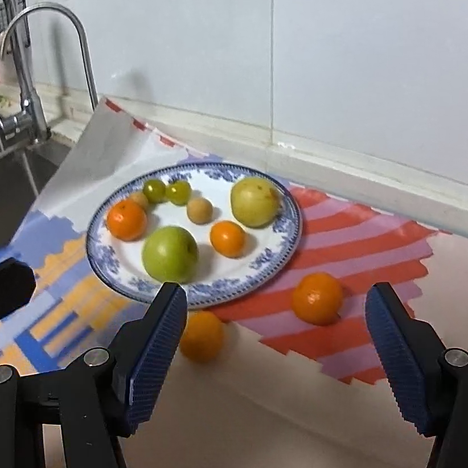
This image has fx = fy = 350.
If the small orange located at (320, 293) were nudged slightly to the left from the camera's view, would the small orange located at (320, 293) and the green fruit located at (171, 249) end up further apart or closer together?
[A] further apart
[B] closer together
B
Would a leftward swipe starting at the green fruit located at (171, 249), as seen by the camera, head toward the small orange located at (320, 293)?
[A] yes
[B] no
B
